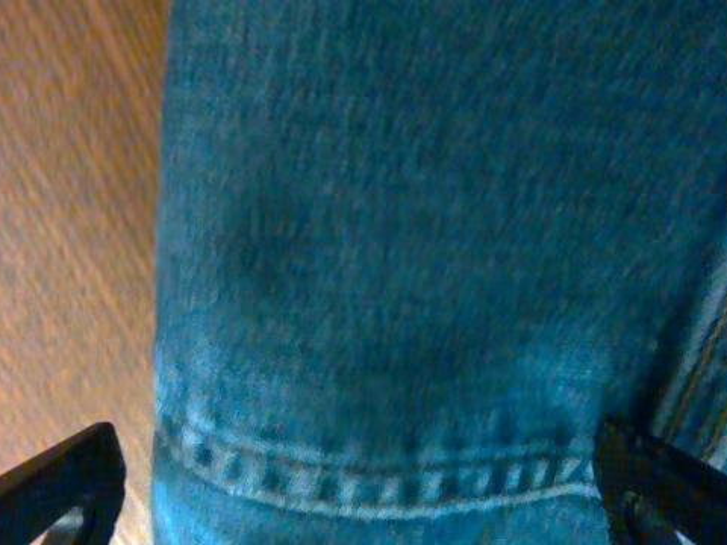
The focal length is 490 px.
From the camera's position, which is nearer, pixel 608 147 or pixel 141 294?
pixel 608 147

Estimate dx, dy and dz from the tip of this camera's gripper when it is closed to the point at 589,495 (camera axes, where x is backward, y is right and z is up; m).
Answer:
(-0.002, 0.046, -0.010)

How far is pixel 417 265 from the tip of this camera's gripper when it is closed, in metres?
0.039

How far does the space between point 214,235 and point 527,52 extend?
0.192 ft

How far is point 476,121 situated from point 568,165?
0.69 inches

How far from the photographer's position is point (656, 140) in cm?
8.2

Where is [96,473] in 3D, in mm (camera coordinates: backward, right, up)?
(-86, -47, -35)

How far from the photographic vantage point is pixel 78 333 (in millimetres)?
119

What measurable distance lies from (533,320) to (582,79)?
40 millimetres

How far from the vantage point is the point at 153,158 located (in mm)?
115

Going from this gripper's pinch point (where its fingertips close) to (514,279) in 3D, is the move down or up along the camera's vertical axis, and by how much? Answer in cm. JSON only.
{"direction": "up", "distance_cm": 3.3}

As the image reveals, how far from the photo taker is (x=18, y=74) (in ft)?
0.354

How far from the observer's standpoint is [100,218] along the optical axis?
0.380 feet

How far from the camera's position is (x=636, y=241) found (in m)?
0.086

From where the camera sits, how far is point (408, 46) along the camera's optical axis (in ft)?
0.247

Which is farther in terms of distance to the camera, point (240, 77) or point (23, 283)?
point (23, 283)

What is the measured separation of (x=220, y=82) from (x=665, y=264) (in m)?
0.083

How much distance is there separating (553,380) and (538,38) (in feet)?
0.191

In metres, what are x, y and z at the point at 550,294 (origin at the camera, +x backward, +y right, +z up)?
(-0.085, 0.033, -0.004)

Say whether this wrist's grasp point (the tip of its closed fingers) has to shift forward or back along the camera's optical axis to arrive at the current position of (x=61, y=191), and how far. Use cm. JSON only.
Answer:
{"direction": "forward", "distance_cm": 1.8}

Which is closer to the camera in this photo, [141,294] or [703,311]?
[703,311]

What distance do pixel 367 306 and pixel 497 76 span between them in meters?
0.042

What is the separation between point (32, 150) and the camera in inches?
4.37

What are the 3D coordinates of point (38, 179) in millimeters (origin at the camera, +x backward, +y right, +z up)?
(-112, -75, 21)

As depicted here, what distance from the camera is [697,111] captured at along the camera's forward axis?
82mm
